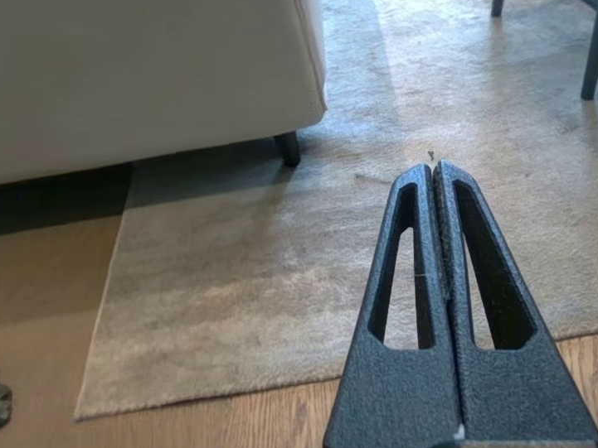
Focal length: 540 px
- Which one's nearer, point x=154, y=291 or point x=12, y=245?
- Closer: point x=154, y=291
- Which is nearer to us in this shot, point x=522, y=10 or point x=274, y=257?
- Point x=274, y=257, I think.
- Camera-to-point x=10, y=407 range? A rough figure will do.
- About 92cm.
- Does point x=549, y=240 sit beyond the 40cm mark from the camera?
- yes
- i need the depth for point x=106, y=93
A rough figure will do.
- Point x=106, y=93 sits about 87cm away.
